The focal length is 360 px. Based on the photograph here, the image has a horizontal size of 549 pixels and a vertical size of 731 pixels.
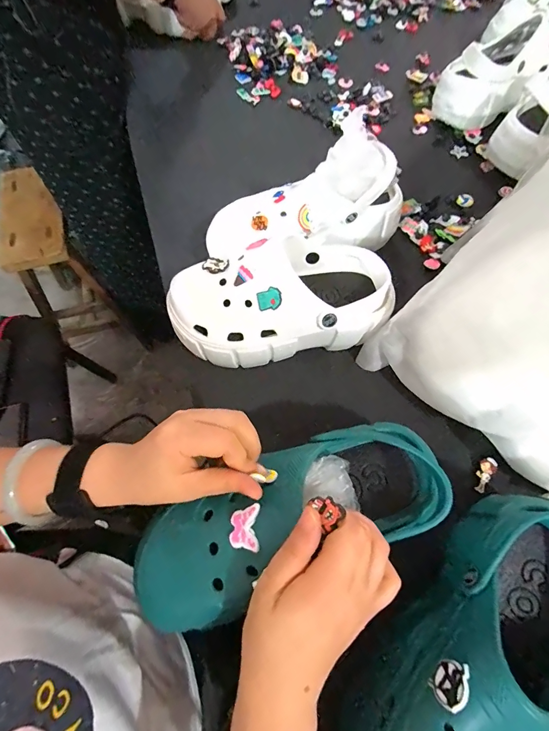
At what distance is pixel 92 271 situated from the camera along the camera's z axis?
3.266 ft

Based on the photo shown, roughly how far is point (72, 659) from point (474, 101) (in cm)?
84.4

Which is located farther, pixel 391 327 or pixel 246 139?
pixel 246 139

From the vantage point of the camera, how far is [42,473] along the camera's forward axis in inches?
12.17

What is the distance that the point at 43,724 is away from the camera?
221 millimetres

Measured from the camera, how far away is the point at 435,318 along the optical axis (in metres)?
0.344

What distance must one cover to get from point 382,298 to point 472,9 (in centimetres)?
91.4

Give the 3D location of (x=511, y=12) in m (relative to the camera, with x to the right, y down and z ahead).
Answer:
(0.430, -0.641, 0.653)

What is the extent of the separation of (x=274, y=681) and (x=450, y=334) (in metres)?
0.301

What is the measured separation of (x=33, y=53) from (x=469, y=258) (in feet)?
2.342

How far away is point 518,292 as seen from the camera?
0.298 metres

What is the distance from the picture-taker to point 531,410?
1.035ft

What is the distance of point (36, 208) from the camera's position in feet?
3.272

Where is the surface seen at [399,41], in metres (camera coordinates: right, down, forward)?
(0.262, -0.679, 0.754)

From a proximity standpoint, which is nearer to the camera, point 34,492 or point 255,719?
point 255,719

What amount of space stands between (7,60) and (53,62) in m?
0.064

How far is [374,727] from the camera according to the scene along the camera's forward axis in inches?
9.58

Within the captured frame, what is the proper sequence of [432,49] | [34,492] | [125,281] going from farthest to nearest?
[125,281] > [432,49] > [34,492]

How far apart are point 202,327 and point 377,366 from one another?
7.92 inches

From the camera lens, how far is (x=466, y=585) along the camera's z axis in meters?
0.260

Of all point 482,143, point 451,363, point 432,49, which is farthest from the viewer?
point 432,49

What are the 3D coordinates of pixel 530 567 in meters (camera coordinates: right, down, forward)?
(0.198, 0.156, 0.278)

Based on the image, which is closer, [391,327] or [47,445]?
[47,445]
